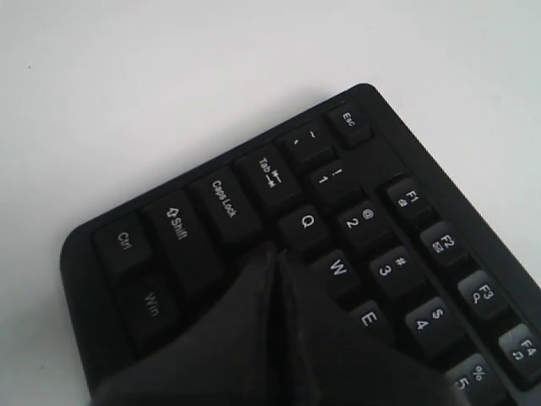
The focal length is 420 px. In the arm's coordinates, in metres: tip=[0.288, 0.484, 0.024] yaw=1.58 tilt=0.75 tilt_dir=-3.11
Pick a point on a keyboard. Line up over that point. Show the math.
Keyboard: at (339, 186)
Going straight down, the gripper lands at: (274, 314)
Gap right in the picture ≈ 0.023 m
Gap up in the picture ≈ 0.043 m
Picture right, in the arm's axes = (cos(yaw), sin(yaw)) = (cos(1.58), sin(1.58)) = (-0.009, 1.000)
Picture up, in the arm's axes = (-sin(yaw), cos(yaw)) = (-1.000, -0.009)
Move = gap right · picture right + gap up · picture up = 0.023 · (-0.009, 1.000) + 0.043 · (-1.000, -0.009) = (-0.043, 0.023) m
Goal = tip + move = (0.288, 0.484) + (-0.043, 0.023) = (0.245, 0.507) m
Length of the move = √((-0.043)² + 0.023²) = 0.049 m
Lined up to begin with (within 0.02 m)? 0.049 ≥ 0.02, so no
